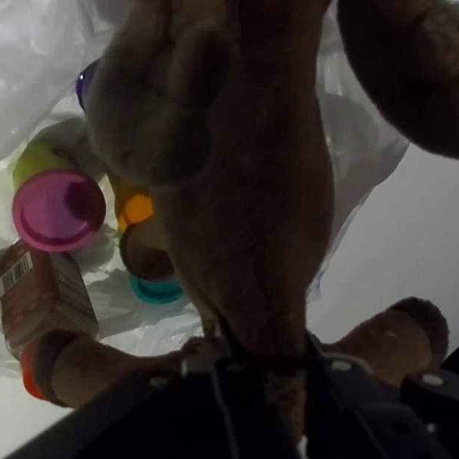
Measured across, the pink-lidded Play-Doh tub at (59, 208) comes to 0.048 meters.
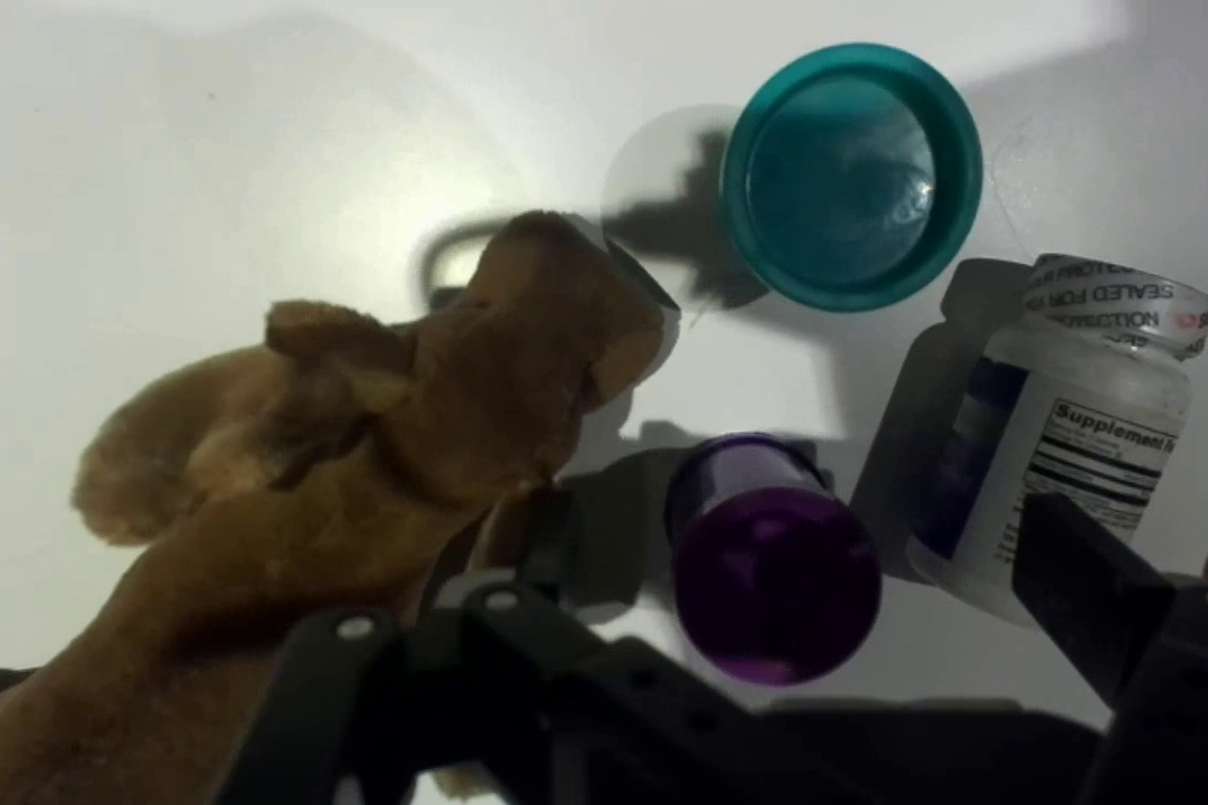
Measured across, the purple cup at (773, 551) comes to 0.043 meters.
